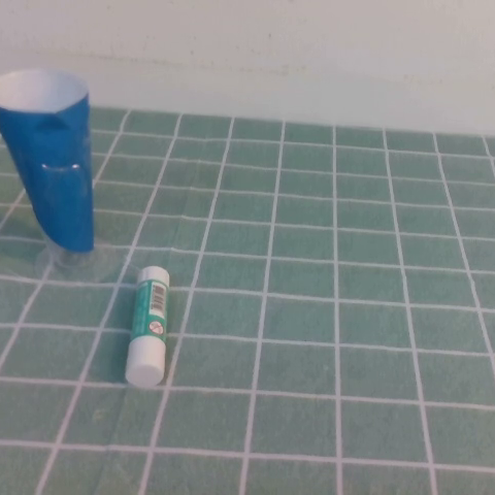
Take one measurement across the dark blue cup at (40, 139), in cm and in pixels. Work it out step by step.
True size ≈ 10.8 cm
Opposite edges: (38, 69), (45, 234)
Size in pixels = √((45 - 38)² + (234 - 69)²) = 165 px
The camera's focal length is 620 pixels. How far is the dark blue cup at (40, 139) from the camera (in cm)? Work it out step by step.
Depth = focal length · true size / size in pixels = 620 · 10.8 / 165 = 40.6 cm
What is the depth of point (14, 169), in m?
0.53
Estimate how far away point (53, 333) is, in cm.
39.7
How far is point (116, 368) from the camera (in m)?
0.38
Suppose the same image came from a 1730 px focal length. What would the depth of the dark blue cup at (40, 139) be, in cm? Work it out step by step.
Depth = focal length · true size / size in pixels = 1730 · 10.8 / 165 = 113.2 cm
